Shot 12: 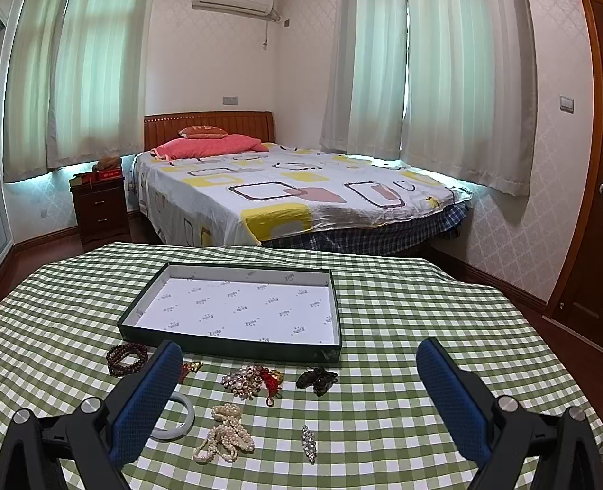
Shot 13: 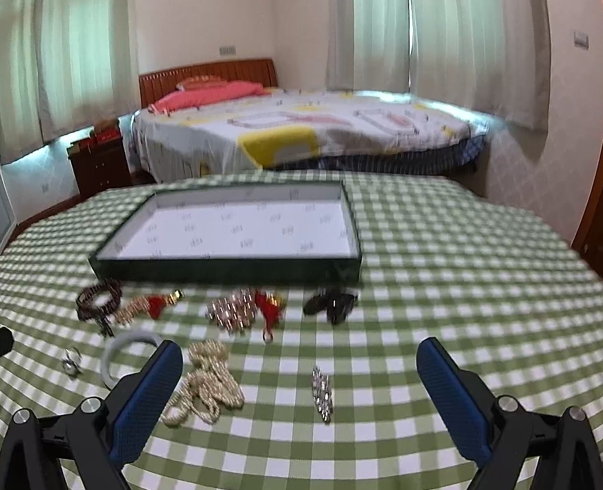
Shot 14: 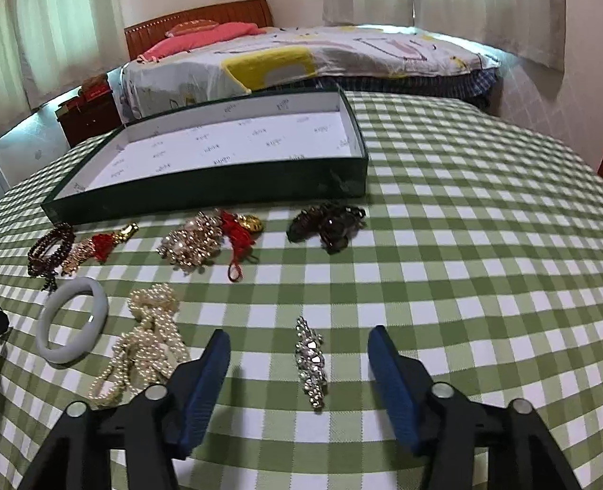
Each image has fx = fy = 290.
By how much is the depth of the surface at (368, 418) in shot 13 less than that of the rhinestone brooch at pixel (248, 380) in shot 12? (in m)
0.152 metres
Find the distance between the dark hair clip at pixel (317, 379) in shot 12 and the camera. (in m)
approximately 0.329 metres
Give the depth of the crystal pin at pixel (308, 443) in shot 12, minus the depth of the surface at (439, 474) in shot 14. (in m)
0.214 metres
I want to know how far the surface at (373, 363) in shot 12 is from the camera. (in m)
approximately 0.376 metres
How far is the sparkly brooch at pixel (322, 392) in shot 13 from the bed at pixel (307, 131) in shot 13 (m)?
approximately 0.664 metres
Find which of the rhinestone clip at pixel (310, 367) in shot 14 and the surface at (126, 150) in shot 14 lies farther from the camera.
the surface at (126, 150) in shot 14
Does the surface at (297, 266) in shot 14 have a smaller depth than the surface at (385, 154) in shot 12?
yes
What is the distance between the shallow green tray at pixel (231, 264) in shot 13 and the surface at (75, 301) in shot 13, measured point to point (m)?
approximately 0.222 metres
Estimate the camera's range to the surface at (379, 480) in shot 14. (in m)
approximately 0.085 metres
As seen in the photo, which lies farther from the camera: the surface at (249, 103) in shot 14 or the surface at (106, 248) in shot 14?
the surface at (249, 103) in shot 14
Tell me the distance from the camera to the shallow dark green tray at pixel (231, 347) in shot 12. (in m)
approximately 0.364 metres
